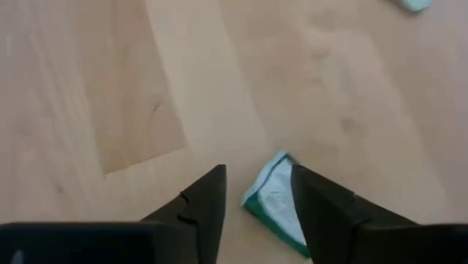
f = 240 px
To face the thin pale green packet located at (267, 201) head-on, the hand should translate eight millimetres to the right and twenty-seven millimetres down.
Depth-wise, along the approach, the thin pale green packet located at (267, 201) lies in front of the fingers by sixteen millimetres.
